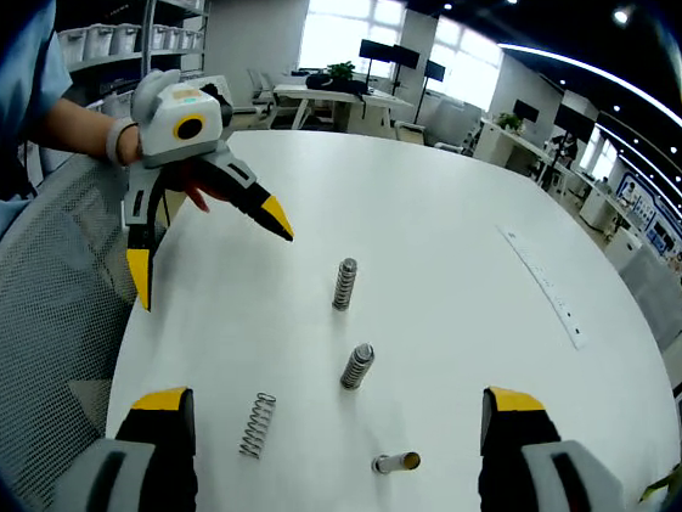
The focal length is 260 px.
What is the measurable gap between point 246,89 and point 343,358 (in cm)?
451.2

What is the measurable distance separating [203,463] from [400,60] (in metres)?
4.705

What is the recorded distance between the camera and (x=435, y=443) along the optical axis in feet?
0.531

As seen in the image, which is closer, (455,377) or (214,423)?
(214,423)

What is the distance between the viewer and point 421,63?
133.32 inches

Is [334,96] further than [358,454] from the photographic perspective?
Yes

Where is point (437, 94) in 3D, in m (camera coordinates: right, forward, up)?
(1.742, 3.789, 2.988)

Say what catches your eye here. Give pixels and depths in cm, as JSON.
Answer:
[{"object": "loose spring", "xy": [259, 425], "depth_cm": 15.7}, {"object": "bare pin", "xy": [396, 463], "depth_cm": 11.8}]

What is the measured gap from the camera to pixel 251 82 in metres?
3.329

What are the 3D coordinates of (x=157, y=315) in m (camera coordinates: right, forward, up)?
(-0.190, 0.210, -0.058)

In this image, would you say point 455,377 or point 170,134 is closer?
point 170,134

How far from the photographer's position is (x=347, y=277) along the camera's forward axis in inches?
8.86

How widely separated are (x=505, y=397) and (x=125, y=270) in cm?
38.7

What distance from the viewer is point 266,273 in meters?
0.277

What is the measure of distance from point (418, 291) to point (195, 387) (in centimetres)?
25.5

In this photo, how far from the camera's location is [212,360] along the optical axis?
0.628 ft

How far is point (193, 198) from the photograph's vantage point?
0.870ft

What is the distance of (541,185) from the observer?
8.654 feet
